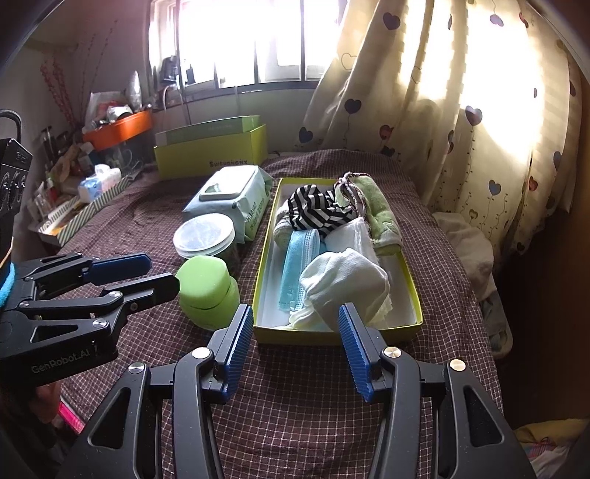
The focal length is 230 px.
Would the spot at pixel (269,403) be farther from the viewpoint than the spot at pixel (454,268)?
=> No.
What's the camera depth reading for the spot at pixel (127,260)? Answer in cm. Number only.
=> 14.3
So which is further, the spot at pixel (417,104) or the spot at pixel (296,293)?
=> spot at pixel (417,104)
